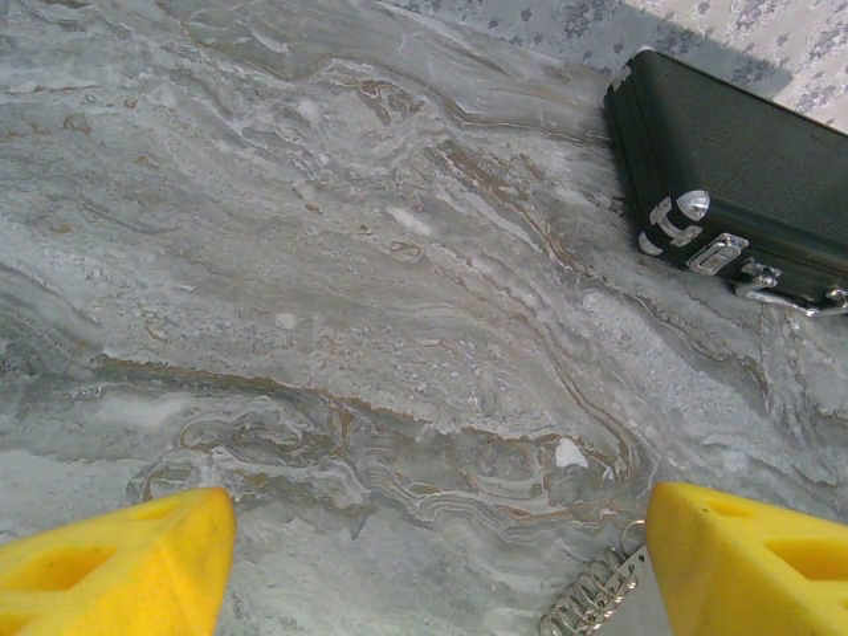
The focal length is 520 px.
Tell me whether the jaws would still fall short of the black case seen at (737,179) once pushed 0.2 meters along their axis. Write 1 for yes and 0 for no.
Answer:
1
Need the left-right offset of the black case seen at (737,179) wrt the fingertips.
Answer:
230 millimeters to the right, more or less.
